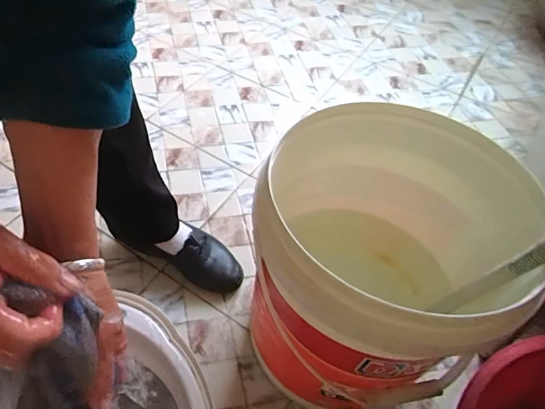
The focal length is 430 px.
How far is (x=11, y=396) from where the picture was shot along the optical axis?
28.8 centimetres

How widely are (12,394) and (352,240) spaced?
1.999 ft

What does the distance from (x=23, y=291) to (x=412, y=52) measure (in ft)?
4.431

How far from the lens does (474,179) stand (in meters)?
0.561

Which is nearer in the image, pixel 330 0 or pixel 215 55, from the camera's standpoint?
pixel 215 55

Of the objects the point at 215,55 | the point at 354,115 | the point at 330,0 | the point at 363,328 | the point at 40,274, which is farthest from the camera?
the point at 330,0

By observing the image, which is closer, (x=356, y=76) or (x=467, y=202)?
(x=467, y=202)

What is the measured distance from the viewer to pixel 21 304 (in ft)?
0.826

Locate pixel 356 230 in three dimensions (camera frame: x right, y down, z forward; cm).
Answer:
(14.7, 4.7, 78.8)

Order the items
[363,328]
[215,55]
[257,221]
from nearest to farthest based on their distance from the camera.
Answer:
[363,328]
[257,221]
[215,55]

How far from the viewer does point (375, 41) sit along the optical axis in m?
1.359

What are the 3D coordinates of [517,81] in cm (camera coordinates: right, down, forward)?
(70.7, -35.9, 134.7)

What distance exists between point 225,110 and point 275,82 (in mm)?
206

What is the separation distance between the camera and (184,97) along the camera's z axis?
3.531 feet

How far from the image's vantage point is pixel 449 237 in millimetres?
617

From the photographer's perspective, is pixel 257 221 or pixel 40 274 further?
pixel 257 221

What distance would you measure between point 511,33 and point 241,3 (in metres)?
0.920

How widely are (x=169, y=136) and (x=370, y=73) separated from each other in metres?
0.617

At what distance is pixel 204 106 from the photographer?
3.531 feet

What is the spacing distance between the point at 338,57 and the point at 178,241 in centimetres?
84.4

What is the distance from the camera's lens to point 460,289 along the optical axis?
0.623 metres

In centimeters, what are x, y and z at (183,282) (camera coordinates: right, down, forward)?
(-16.1, 13.9, 75.2)

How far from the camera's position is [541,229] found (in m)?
0.491
